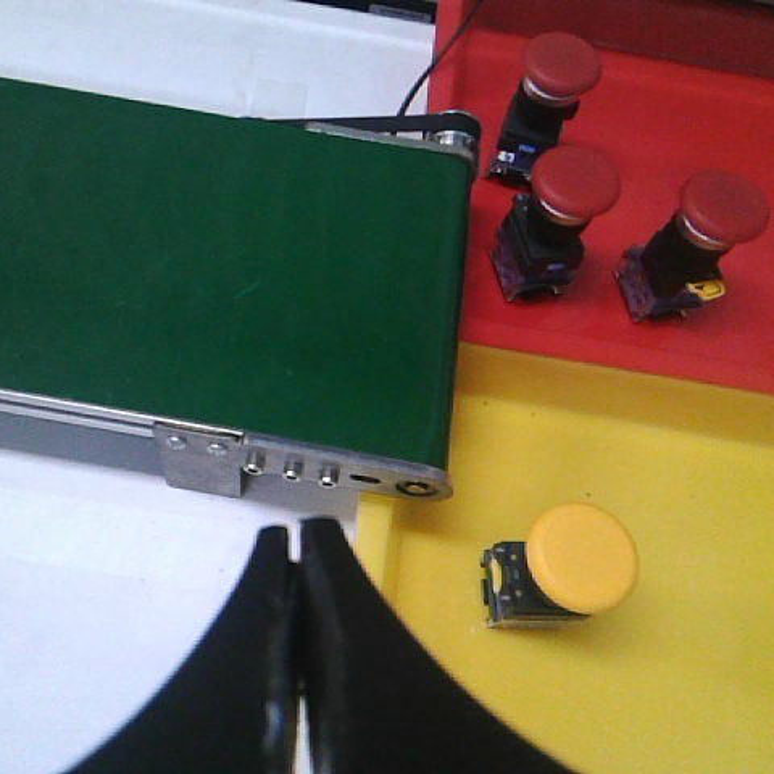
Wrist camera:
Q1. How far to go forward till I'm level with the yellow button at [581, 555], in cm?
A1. For the fingertips to be even with the yellow button at [581, 555], the arm must advance 13.4 centimeters.

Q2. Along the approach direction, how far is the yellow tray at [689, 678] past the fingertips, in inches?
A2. For the fingertips to be even with the yellow tray at [689, 678], the arm must advance 6.5 inches.

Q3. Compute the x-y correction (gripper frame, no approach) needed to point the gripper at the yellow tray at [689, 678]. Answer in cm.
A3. The in-plane displacement from the gripper axis to the yellow tray at [689, 678] amounts to 15.9 centimeters to the right and 16.3 centimeters down.

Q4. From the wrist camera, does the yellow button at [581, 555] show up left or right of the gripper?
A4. In the photo, the yellow button at [581, 555] is found to the right of the gripper.

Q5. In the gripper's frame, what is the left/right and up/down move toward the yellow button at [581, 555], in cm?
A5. Aligning the claw with the yellow button at [581, 555] in the gripper frame takes 9.4 centimeters to the right and 8.3 centimeters down.

